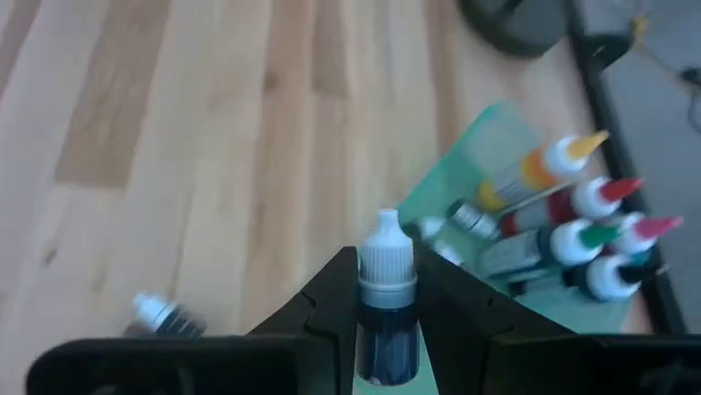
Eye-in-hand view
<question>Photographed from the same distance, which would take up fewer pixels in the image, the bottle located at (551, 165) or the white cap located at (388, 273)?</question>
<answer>The white cap.</answer>
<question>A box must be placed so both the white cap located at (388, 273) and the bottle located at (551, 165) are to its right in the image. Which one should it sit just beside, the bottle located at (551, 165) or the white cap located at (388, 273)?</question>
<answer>The white cap.</answer>
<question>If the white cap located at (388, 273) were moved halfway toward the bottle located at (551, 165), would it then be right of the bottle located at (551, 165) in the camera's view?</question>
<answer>No.</answer>
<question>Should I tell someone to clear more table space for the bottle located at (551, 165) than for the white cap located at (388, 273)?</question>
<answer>Yes.</answer>
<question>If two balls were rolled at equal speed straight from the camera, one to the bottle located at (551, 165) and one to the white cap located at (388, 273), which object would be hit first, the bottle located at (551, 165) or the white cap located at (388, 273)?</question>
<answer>The white cap.</answer>
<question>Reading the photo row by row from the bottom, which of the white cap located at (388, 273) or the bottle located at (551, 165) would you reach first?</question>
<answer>The white cap.</answer>
